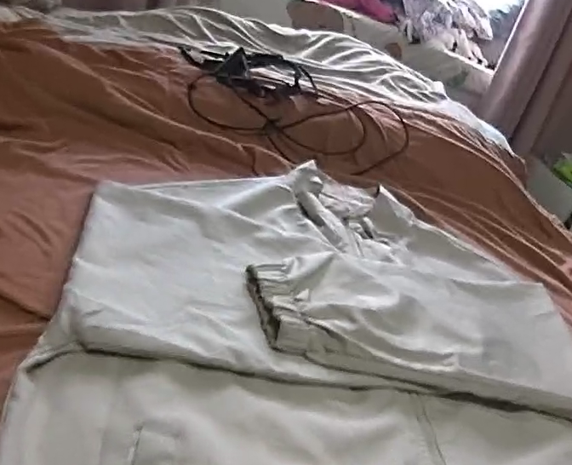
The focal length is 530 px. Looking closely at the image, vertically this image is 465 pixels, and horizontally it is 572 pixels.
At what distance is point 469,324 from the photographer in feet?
1.844

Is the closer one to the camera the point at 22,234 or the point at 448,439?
the point at 448,439

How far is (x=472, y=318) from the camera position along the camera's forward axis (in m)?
0.589

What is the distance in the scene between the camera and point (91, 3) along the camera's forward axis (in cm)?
141.6

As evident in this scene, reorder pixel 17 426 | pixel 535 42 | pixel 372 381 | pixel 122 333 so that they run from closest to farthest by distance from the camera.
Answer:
pixel 17 426 → pixel 122 333 → pixel 372 381 → pixel 535 42

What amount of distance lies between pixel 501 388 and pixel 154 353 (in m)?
0.333

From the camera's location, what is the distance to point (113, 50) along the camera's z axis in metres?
0.871

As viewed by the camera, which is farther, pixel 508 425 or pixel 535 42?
pixel 535 42

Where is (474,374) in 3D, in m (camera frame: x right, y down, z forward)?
(0.184, 0.128, 0.470)

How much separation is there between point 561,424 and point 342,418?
270mm

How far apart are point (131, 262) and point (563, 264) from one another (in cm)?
79.3

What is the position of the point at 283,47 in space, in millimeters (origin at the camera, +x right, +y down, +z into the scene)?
(4, -482, 1300)

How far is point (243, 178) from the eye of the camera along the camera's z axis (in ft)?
2.438

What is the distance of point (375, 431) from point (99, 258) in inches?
11.61

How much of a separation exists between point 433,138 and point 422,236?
300mm

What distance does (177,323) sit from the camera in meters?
0.434

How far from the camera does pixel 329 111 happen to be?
2.991ft

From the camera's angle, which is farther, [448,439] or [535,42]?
[535,42]

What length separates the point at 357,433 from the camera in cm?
38.9

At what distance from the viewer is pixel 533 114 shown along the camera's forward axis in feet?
5.583

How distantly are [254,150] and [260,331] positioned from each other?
0.377 metres

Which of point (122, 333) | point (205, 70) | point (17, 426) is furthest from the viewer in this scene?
point (205, 70)

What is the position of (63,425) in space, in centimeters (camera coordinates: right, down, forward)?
(-14.8, 12.4, 30.8)
